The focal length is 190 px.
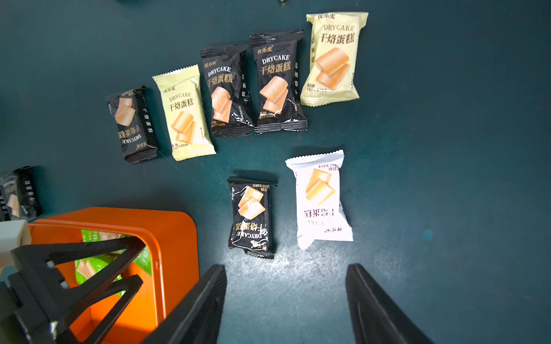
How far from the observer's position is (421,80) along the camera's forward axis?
176 mm

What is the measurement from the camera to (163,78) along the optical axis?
22.2 cm

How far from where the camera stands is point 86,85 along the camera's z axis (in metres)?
0.264

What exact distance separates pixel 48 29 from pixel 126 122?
193 mm

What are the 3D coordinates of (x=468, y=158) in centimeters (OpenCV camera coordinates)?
(17.2, -0.9, 17.2)

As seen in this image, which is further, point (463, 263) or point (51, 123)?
point (51, 123)

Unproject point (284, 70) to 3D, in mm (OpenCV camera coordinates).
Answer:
(8, -89, 184)

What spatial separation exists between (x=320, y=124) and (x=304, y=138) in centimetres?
2.1

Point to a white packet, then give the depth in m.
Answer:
(322, 199), 0.189 m

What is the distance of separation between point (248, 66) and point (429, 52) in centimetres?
17.2

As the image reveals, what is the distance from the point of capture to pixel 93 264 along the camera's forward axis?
24.8 cm

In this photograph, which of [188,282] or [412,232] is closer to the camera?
[412,232]

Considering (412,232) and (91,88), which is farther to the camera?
(91,88)

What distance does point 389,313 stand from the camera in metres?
0.066

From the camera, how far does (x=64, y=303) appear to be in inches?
5.38

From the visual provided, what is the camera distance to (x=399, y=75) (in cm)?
18.0

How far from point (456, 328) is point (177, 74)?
0.375 metres

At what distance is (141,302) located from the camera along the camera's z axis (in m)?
0.265
